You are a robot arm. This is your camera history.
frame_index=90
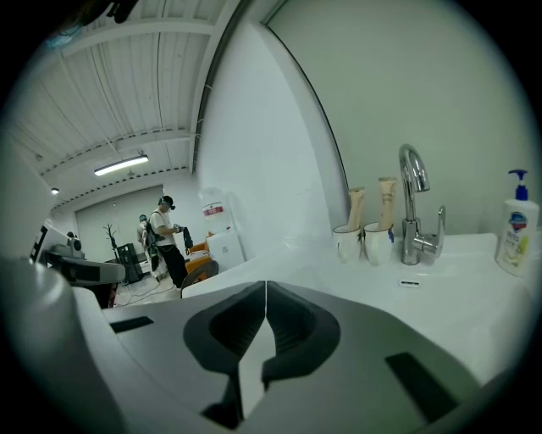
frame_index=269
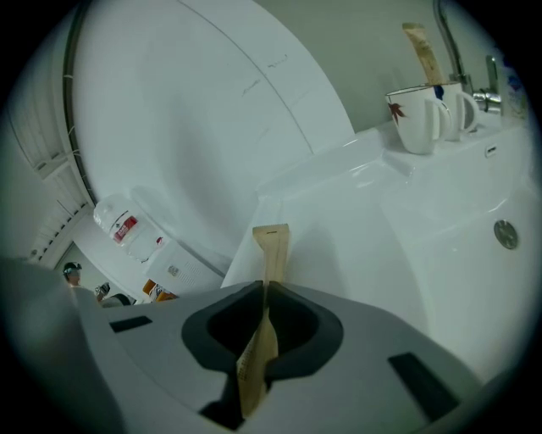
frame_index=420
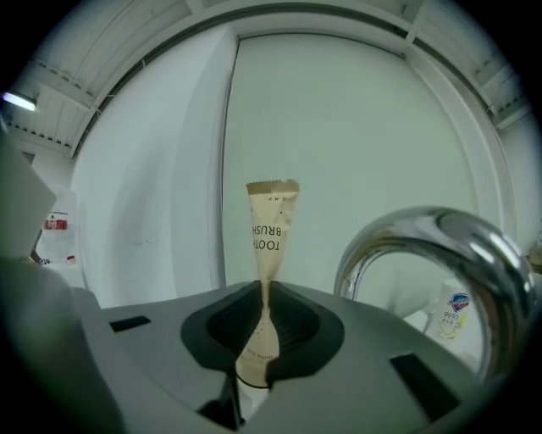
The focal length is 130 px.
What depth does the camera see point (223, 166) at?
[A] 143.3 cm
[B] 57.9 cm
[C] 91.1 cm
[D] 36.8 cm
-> [D]
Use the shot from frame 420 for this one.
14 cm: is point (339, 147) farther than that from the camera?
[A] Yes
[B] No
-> [A]
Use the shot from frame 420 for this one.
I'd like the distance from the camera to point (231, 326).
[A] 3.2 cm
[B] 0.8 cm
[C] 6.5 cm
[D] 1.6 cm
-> [C]
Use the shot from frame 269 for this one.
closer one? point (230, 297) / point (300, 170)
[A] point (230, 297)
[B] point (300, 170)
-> [A]
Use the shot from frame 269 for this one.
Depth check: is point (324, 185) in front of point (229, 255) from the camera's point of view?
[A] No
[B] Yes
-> [B]
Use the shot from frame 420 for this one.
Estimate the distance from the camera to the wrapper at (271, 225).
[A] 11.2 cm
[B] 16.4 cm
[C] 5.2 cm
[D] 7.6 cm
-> [A]
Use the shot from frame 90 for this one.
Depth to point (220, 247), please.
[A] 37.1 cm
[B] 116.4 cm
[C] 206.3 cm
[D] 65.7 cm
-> [B]
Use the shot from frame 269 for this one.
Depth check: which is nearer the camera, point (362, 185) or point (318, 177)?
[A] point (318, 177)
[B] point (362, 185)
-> [B]
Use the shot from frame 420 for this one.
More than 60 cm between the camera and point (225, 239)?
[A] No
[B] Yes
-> [A]
